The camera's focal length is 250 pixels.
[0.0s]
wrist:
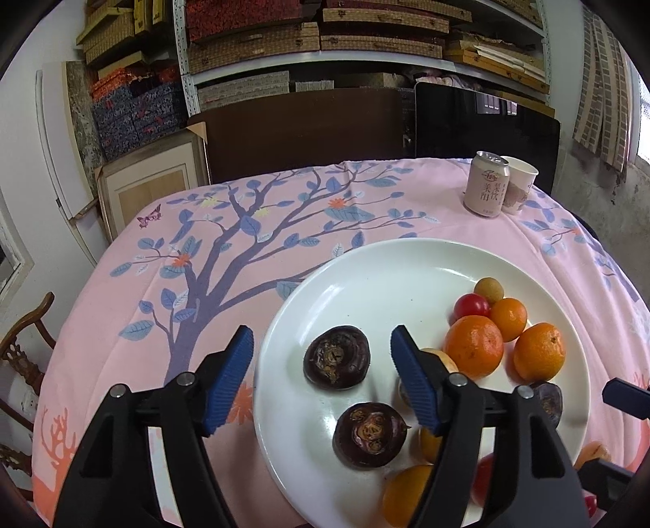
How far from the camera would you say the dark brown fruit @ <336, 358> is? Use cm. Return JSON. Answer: {"answer_cm": 15.2}
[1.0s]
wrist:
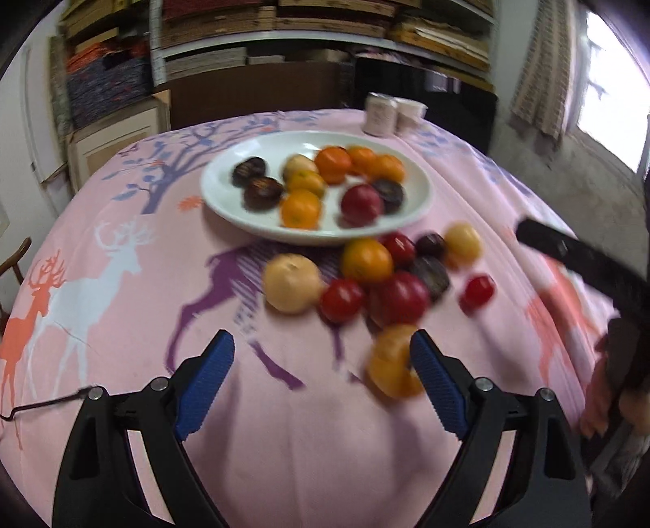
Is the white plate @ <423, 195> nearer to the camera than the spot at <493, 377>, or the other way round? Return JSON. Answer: {"answer": "spot at <493, 377>"}
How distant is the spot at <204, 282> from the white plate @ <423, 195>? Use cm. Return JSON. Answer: {"answer_cm": 22.6}
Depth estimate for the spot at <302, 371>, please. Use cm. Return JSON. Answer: {"answer_cm": 14.4}
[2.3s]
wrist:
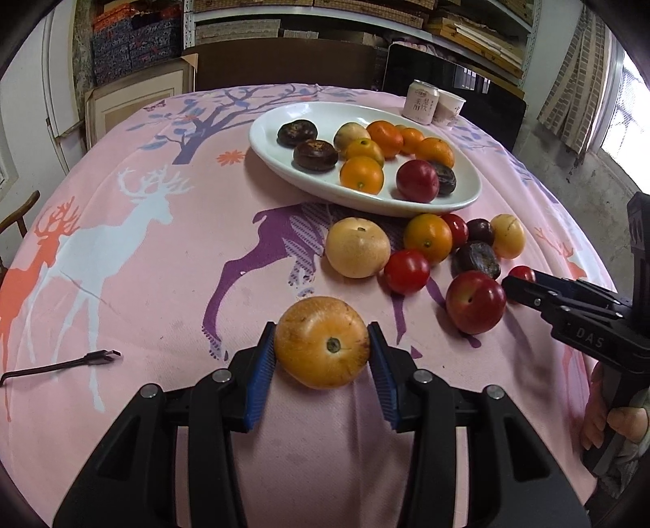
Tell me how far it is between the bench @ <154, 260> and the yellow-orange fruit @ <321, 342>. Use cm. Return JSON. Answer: {"answer_cm": 13.4}
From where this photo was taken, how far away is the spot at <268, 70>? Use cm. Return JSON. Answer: {"answer_cm": 84.1}
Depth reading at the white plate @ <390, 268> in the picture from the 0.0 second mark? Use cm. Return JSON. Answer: {"answer_cm": 22.1}
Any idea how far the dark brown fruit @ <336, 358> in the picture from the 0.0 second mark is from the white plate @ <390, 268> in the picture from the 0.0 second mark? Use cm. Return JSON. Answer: {"answer_cm": 10.3}
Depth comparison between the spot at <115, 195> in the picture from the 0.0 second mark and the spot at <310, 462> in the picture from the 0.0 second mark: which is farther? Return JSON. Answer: {"answer": "spot at <115, 195> in the picture from the 0.0 second mark"}
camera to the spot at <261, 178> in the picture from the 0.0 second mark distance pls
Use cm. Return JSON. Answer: {"answer_cm": 44.2}
